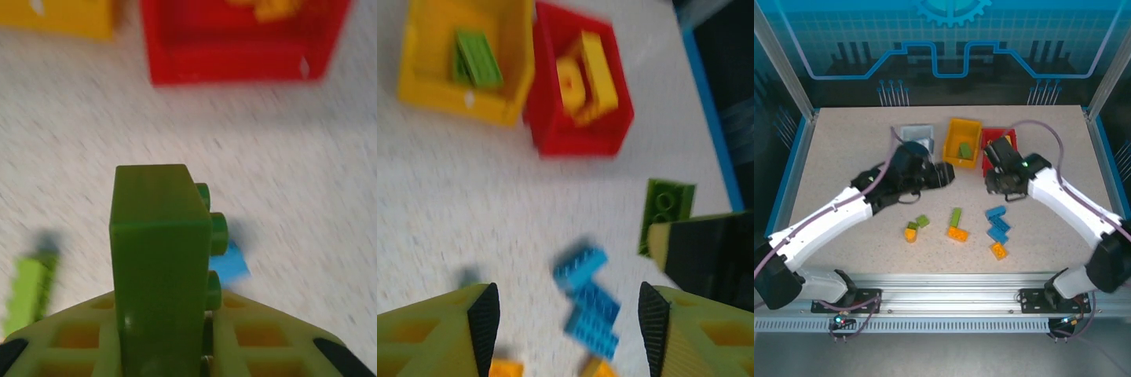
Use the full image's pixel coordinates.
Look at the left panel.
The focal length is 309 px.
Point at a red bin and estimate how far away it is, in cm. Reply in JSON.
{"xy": [241, 55], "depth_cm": 20.0}
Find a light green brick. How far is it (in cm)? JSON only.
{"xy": [29, 292], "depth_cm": 22.5}
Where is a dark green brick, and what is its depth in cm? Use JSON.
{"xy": [159, 251], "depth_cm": 5.6}
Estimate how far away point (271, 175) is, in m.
0.24
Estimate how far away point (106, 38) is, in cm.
22.3
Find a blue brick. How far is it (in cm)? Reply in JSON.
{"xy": [232, 265], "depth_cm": 21.2}
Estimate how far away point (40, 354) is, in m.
0.06
